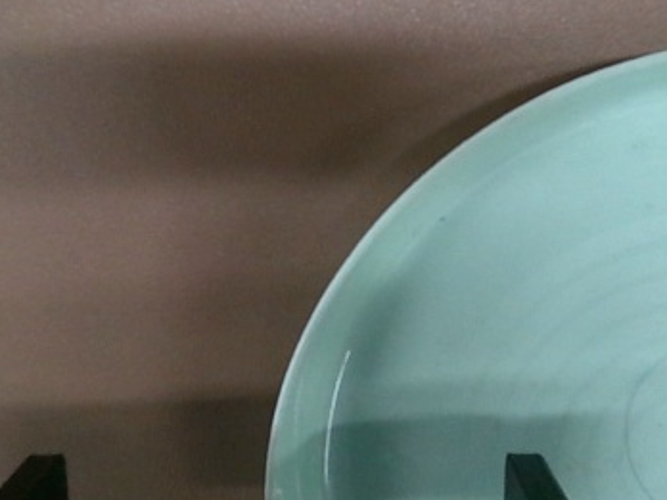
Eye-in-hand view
What lateral correction lines the TCP up with the plate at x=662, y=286?
[A] left by 7.7 cm
[B] right by 7.7 cm
Answer:
[B] right by 7.7 cm
My hand camera: how far up or down to the plate from my aim?
[A] down by 4.4 cm
[B] up by 4.4 cm
Answer:
[B] up by 4.4 cm
